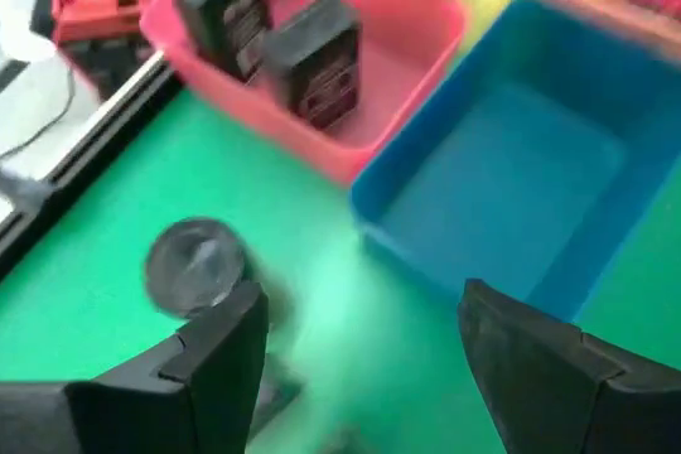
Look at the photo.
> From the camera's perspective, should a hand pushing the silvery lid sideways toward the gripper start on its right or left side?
Left.
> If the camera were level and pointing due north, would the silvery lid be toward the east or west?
West.
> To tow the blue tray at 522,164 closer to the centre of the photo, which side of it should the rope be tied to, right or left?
Left.
